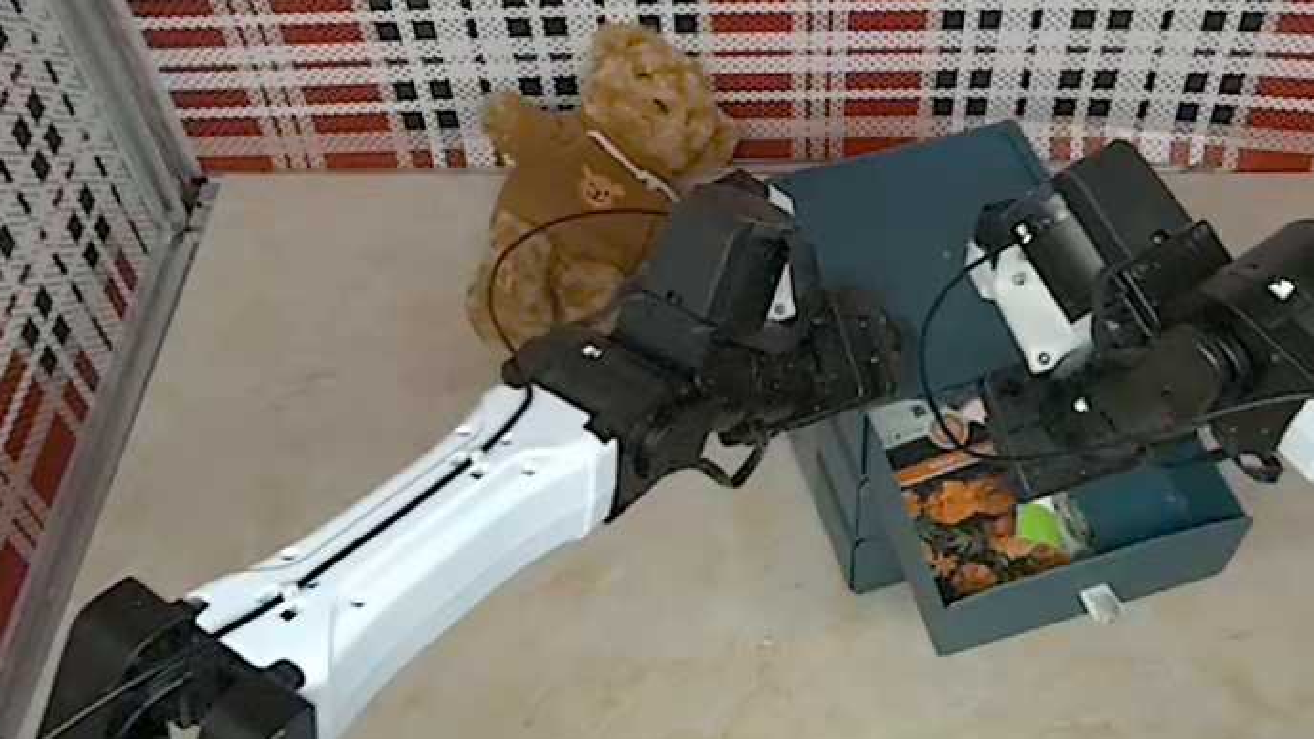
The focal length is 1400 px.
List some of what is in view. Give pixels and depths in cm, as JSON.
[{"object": "brown teddy bear", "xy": [589, 186], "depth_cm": 112.0}]
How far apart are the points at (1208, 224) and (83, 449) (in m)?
0.921
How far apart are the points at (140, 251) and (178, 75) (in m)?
0.165
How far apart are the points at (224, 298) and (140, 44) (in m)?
0.226
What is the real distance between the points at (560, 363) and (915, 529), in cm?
29.8
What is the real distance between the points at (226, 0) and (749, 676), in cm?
69.3
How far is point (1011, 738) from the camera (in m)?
0.922
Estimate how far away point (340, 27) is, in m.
1.173
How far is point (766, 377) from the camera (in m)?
0.725
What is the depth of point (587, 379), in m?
0.620
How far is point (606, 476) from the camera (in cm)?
60.1
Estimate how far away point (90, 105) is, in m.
1.152
